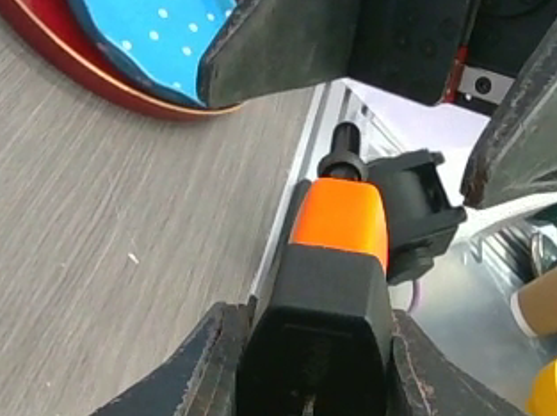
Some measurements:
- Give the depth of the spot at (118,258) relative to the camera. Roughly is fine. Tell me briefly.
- Around 47 centimeters.
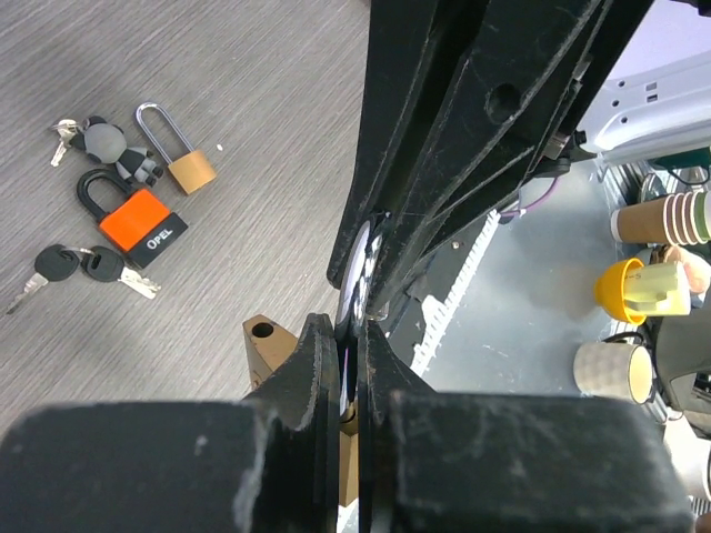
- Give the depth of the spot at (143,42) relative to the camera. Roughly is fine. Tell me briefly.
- Around 33 centimeters.
